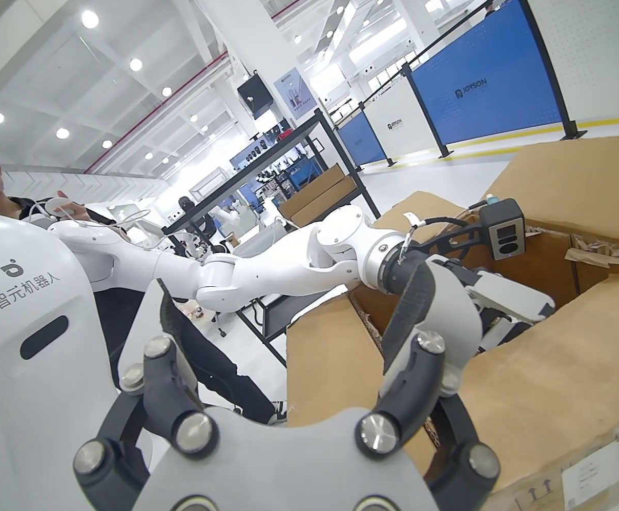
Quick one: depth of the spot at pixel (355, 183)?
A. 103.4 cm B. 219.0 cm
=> A
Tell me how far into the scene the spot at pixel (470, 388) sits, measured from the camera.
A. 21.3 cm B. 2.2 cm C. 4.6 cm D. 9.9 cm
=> A
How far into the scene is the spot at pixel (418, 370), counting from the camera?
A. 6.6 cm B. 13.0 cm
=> A
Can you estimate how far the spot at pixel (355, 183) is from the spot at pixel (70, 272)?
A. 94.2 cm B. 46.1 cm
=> A
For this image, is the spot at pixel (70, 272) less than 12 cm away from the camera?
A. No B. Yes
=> A
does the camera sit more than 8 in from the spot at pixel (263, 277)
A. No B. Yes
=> B
